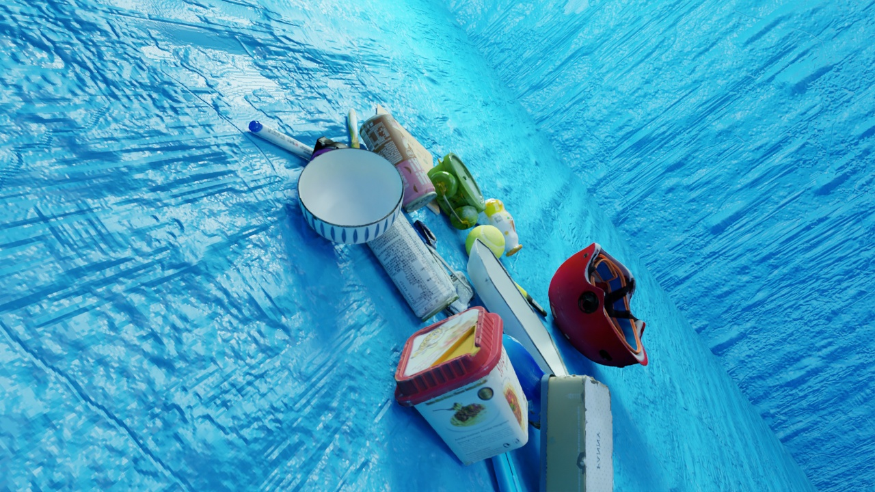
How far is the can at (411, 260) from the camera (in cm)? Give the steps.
Opposite edges: (387, 229), (442, 309)
Actual size ≈ 11.9 cm
Size in the image = sqrt((442 - 387)^2 + (309 - 229)^2) = 97 px
Focal length ≈ 630 px
Distance from the camera = focal length * actual size / size in the image = 630 * 11.9 / 97 = 77.3 cm
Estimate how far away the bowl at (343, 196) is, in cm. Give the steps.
Opposite edges: (297, 194), (403, 194)
Actual size ≈ 11.9 cm
Size in the image = 403 - 297 = 106 px
Distance from the camera = focal length * actual size / size in the image = 630 * 11.9 / 106 = 70.7 cm
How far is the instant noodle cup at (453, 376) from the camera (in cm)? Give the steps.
Opposite edges: (438, 321), (481, 461)
Actual size ≈ 15.1 cm
Size in the image = sqrt((481 - 438)^2 + (461 - 321)^2) = 146 px
Distance from the camera = focal length * actual size / size in the image = 630 * 15.1 / 146 = 65.2 cm
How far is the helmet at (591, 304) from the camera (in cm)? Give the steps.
Opposite edges: (597, 244), (597, 363)
Actual size ≈ 22.5 cm
Size in the image = 363 - 244 = 119 px
Distance from the camera = focal length * actual size / size in the image = 630 * 22.5 / 119 = 119.1 cm
